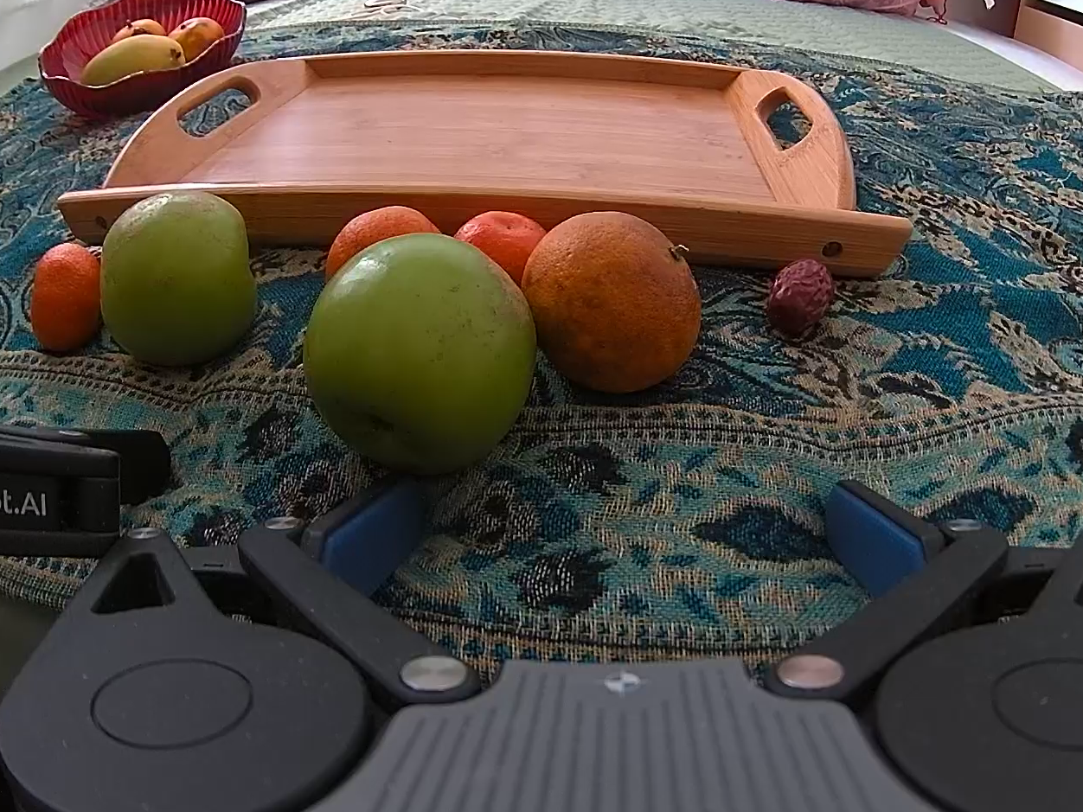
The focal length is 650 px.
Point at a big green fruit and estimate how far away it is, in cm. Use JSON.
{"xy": [418, 337], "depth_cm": 11.6}
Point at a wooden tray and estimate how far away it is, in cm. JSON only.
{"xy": [451, 134], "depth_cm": 32.2}
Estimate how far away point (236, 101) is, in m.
0.36
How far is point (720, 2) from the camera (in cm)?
104.0
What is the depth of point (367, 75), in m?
0.42
